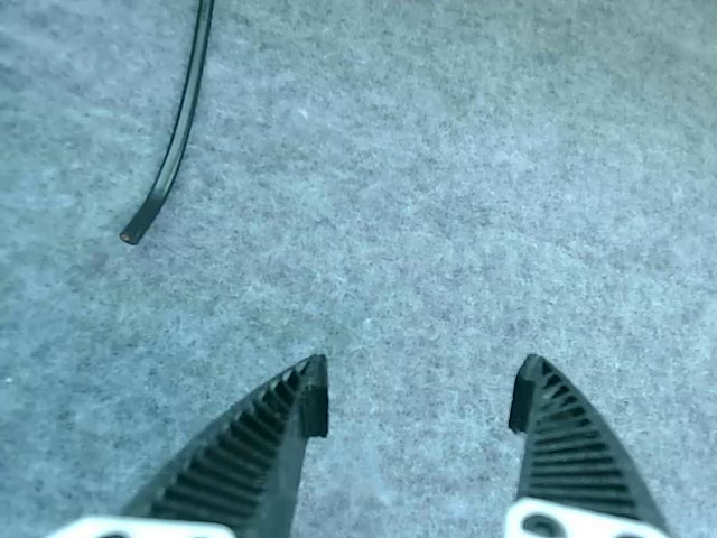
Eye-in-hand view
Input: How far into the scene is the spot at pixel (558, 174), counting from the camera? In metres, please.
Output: About 0.22 metres
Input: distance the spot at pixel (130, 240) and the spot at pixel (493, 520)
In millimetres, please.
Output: About 144 millimetres
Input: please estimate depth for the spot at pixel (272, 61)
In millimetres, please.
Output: About 195 millimetres
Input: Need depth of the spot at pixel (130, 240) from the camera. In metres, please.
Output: About 0.16 metres
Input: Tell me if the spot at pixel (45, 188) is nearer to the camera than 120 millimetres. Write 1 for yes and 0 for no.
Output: 0
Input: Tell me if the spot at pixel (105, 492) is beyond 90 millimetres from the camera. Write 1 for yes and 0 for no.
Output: 1
